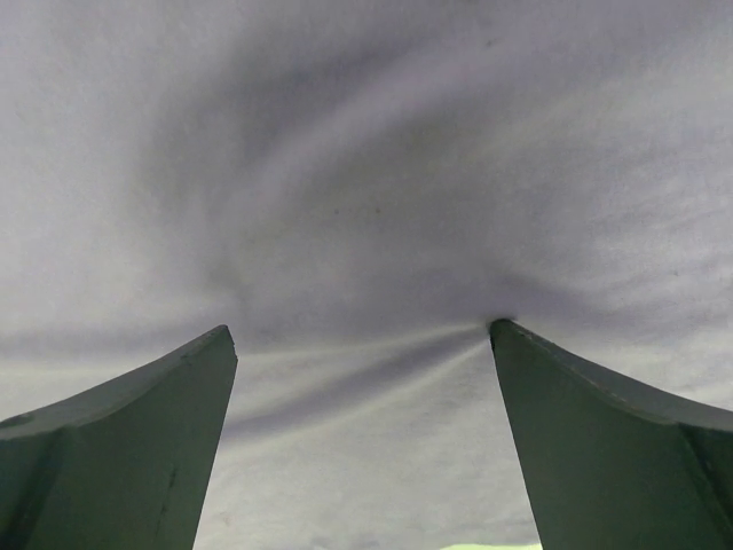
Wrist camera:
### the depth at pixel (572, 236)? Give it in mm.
Close to 135 mm.

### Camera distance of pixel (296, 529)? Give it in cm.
I'd say 24.3 cm.

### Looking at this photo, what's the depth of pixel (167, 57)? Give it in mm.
128 mm, roughly.

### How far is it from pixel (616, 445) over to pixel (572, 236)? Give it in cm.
Best guess: 7.5 cm.

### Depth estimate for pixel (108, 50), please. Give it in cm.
The depth is 13.0 cm.

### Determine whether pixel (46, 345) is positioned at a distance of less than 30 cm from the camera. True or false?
true

